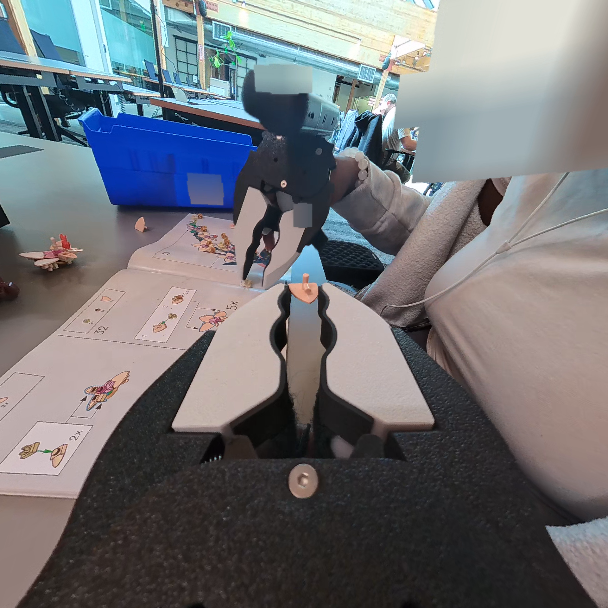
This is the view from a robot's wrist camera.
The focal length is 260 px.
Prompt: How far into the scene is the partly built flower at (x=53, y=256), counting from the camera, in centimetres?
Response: 25.1 centimetres

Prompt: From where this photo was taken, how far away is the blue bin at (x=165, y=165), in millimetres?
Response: 370 millimetres

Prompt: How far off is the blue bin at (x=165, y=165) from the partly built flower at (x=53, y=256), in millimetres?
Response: 201 millimetres

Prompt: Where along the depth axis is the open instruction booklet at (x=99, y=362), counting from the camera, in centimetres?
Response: 18.1 centimetres

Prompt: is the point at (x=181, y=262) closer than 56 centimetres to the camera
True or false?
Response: true

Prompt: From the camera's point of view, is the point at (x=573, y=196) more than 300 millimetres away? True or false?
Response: false

